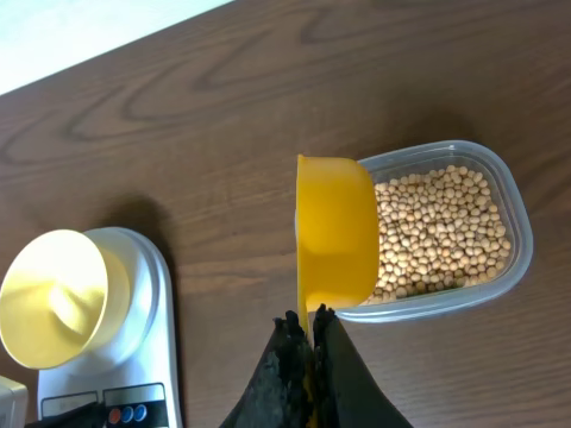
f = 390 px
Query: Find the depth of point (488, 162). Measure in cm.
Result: 27.0 centimeters
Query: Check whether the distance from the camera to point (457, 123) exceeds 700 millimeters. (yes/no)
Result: No
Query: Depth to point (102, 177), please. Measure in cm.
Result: 46.8 centimeters
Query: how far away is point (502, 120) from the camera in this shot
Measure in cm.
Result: 34.5 centimeters
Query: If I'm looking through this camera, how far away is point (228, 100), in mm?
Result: 442 millimeters
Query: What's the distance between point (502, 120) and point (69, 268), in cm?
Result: 43.3 centimeters
